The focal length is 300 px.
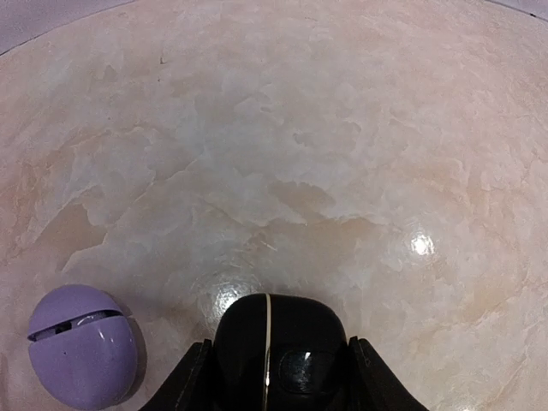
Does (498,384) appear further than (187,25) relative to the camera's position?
No

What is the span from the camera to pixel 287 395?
74mm

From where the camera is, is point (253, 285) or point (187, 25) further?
point (187, 25)

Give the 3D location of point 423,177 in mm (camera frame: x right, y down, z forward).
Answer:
(75, -15, 141)

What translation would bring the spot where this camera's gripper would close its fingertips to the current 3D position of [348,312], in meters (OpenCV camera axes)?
(0.029, -0.007, 0.021)

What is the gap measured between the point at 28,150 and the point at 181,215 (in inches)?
4.41

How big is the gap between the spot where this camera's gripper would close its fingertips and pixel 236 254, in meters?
0.045

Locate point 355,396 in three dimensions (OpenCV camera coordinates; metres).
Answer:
(0.025, 0.059, 0.079)

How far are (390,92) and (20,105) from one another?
24.4cm

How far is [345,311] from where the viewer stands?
0.116 meters

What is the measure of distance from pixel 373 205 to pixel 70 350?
0.139m

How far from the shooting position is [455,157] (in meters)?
0.147

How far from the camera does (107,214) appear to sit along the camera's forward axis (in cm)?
12.5

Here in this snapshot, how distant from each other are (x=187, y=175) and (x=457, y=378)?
15.7cm

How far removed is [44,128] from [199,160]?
4.18 inches

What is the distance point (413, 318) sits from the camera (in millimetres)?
115

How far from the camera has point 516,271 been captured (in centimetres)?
12.5

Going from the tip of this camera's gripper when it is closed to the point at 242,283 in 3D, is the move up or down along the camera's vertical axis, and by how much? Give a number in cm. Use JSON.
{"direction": "up", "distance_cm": 2.0}

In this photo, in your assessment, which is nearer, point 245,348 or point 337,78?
point 245,348

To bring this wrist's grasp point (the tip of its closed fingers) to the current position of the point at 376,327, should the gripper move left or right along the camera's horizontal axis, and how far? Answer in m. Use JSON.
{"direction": "right", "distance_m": 0.041}

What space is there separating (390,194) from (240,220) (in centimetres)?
7.1

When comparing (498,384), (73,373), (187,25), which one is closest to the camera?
(73,373)

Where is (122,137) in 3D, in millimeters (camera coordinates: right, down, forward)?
(-79, -36, 140)

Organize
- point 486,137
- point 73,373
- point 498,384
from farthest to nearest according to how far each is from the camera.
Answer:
point 486,137 → point 498,384 → point 73,373

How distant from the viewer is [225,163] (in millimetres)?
137

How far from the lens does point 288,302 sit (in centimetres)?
9.5

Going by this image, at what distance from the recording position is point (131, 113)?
146 millimetres
